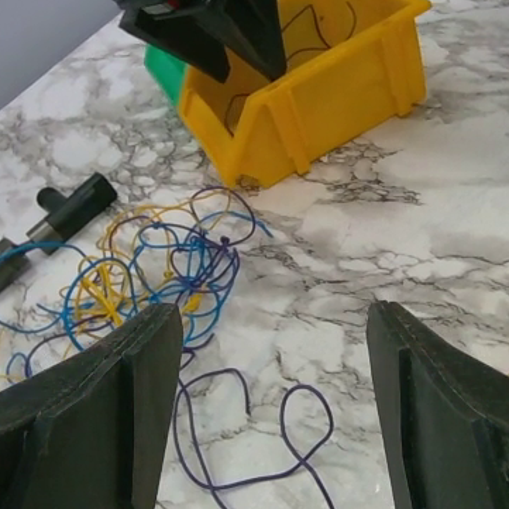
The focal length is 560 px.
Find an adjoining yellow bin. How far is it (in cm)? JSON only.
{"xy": [353, 78], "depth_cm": 38.2}
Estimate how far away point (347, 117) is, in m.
0.403
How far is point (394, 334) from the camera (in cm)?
11.9
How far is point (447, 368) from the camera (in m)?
0.096
